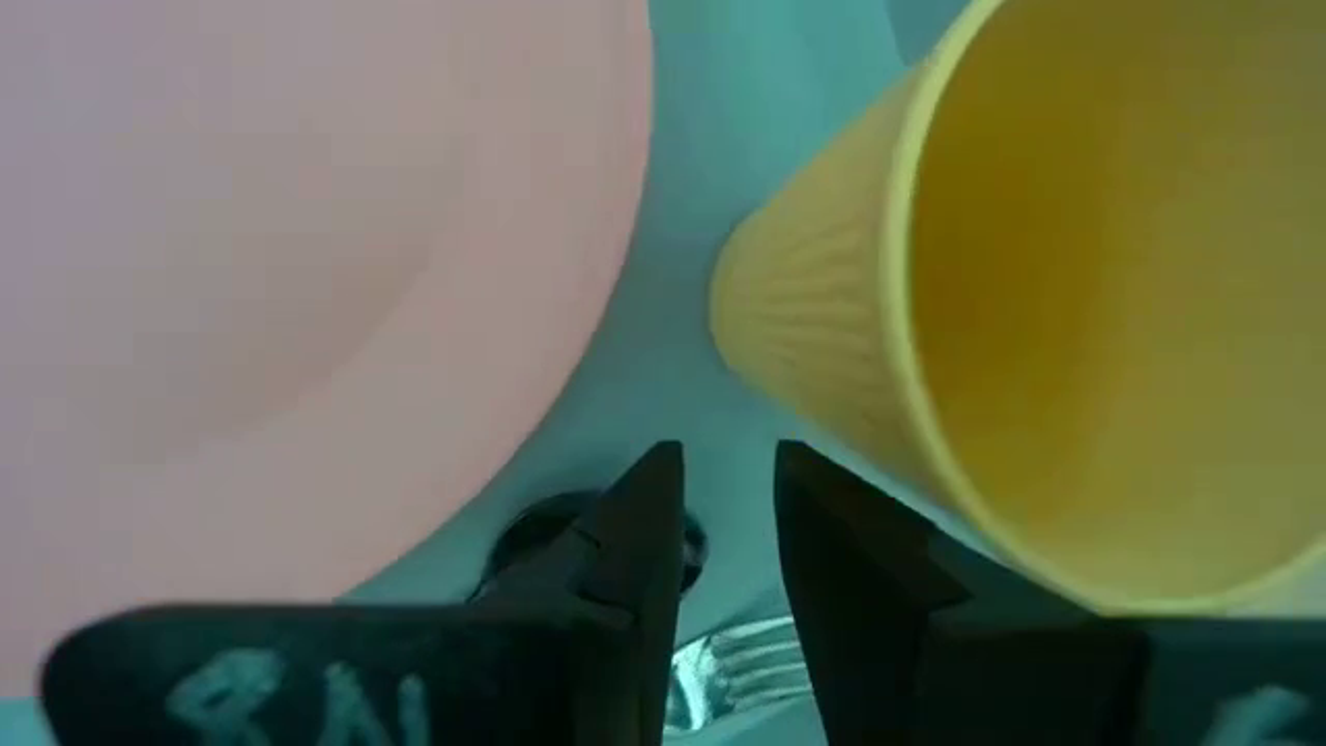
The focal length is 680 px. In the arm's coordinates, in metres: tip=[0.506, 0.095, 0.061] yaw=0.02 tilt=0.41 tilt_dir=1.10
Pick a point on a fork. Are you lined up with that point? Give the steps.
Fork: at (738, 670)
Where the gripper would land: (656, 448)
Error right in the picture ≈ 0.022 m
Error up in the picture ≈ -0.059 m
Picture right, in the arm's axes = (cos(yaw), sin(yaw)) = (cos(0.02), sin(0.02)) = (1.000, 0.020)
Picture up, in the arm's axes = (-sin(yaw), cos(yaw)) = (-0.020, 1.000)
Move = error right × picture right + error up × picture up = 0.022 × (1.000, 0.020) + (-0.059) × (-0.020, 1.000) = (0.023, -0.059) m
Goal = tip + move = (0.506, 0.095) + (0.023, -0.059) = (0.529, 0.036) m
Distance to move = √(0.023² + (-0.059)²) = 0.063 m
Lined up (within 0.02 m)? 0.063 ≥ 0.02, so no
